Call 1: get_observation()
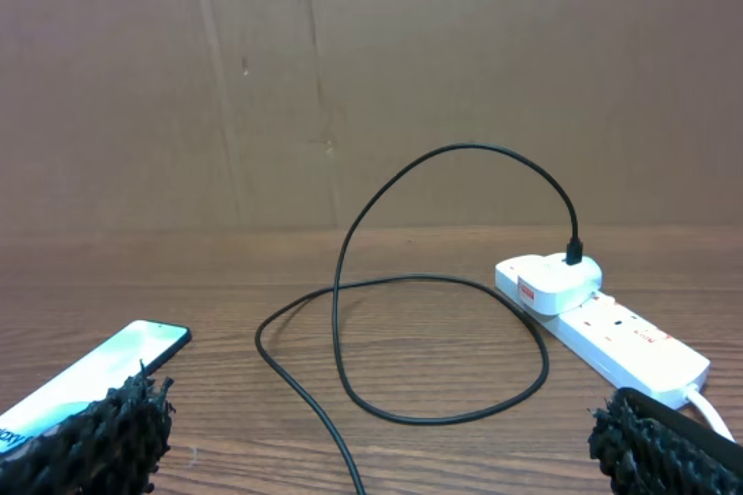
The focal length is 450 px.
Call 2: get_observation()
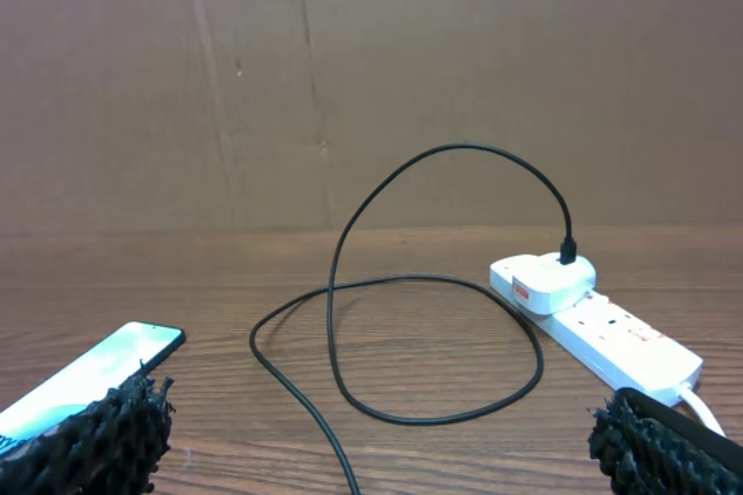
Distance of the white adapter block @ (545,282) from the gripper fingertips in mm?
314mm
